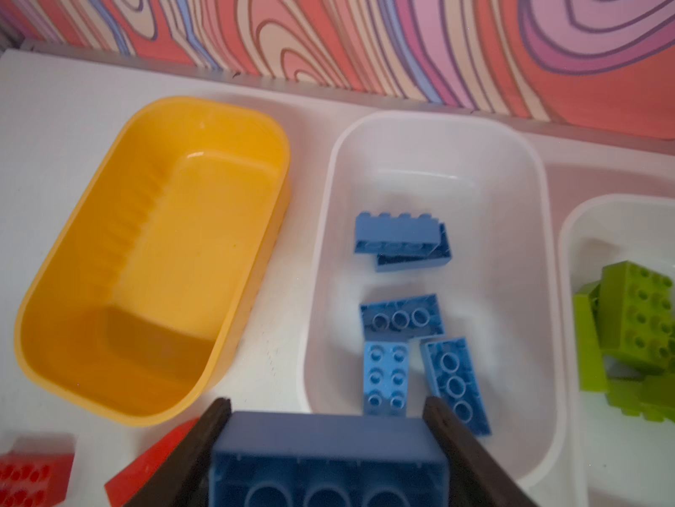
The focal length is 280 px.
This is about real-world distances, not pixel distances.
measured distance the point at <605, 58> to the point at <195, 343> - 17.6 in.
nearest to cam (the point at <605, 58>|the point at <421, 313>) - The point at <421, 313>.
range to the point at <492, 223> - 10.7 in.
